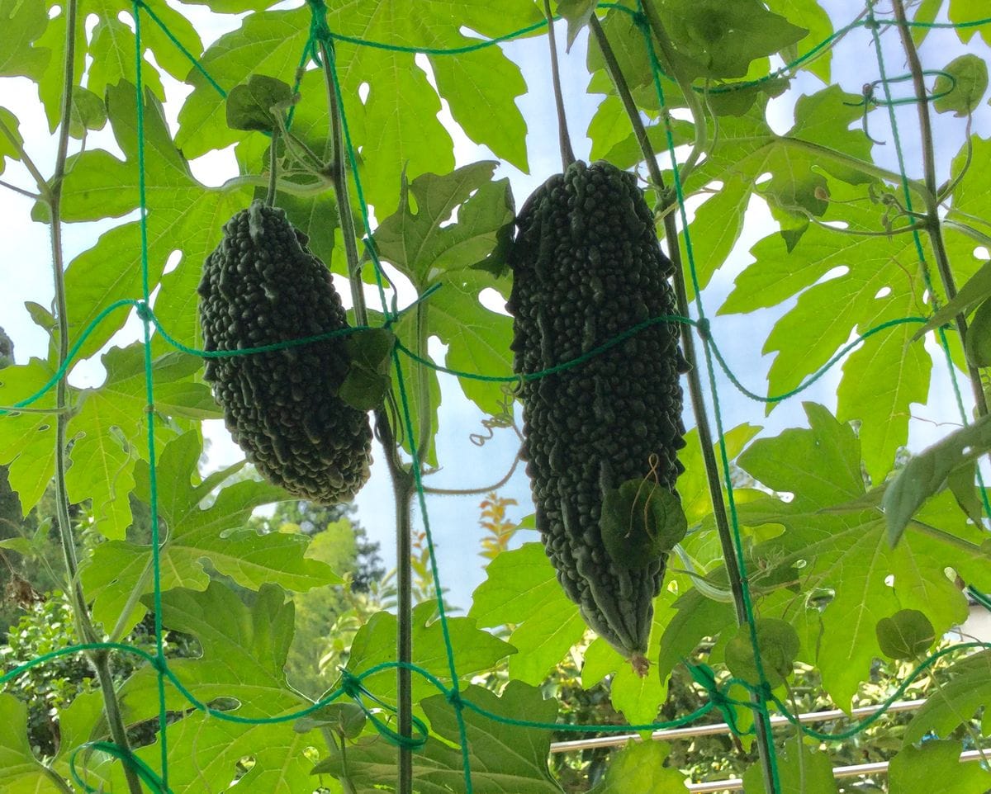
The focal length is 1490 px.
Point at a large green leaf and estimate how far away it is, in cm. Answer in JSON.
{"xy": [846, 549], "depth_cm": 70.7}
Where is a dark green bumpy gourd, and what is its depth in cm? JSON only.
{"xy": [599, 396], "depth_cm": 59.1}
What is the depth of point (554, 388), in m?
0.606
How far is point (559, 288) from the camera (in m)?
0.609
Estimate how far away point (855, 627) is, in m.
0.721
